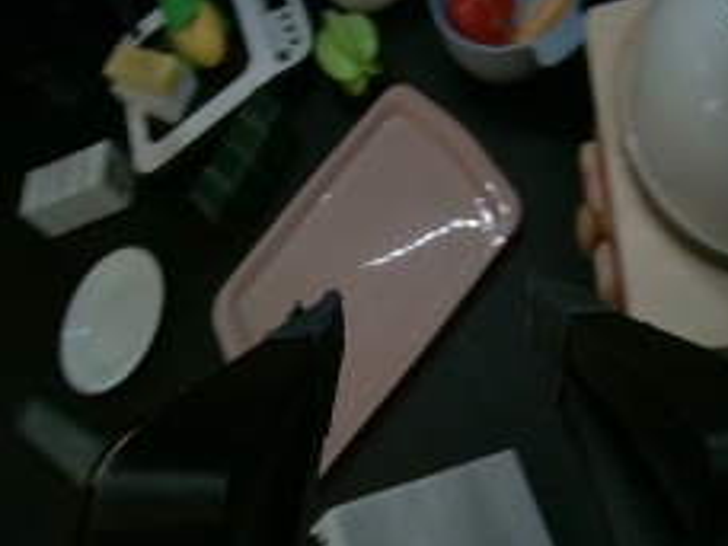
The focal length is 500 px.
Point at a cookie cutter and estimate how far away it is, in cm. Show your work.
Pixel: (65, 186)
Opposite edges: (21, 213), (130, 167)
Apparent size = sqrt((130 - 21)^2 + (213 - 167)^2) = 118 px
Physical size ≈ 10.9 cm
Distance = focal length * physical size / apparent size = 500 * 10.9 / 118 = 46.2 cm
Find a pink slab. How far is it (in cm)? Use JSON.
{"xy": [371, 241], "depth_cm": 39.6}
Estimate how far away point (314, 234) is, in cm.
41.3
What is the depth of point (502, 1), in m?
0.398
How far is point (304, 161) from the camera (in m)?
0.445
